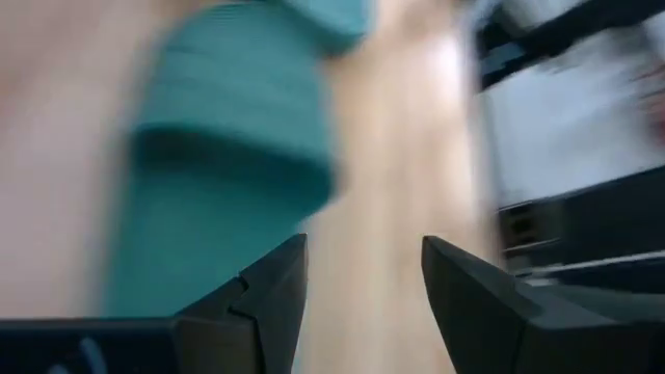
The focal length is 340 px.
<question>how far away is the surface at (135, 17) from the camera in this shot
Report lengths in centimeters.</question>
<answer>about 19.1 cm</answer>
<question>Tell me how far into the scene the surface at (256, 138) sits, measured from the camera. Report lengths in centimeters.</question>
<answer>about 18.3 cm</answer>
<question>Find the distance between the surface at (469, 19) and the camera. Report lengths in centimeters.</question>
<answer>about 49.4 cm</answer>
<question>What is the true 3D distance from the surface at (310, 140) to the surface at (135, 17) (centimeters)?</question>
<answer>about 12.2 cm</answer>
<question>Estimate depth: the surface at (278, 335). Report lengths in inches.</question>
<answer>about 2.9 in</answer>
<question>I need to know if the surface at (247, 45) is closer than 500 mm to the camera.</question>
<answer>yes</answer>
